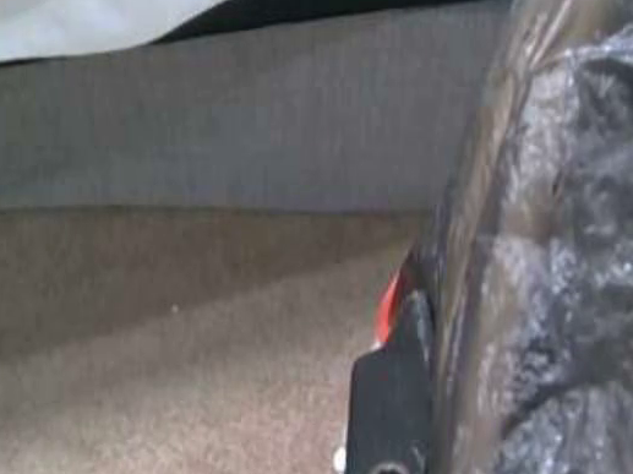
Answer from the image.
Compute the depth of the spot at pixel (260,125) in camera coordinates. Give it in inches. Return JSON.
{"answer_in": 20.8}
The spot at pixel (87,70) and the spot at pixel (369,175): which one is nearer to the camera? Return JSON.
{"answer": "spot at pixel (87,70)"}
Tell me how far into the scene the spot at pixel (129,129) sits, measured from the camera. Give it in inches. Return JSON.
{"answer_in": 20.6}
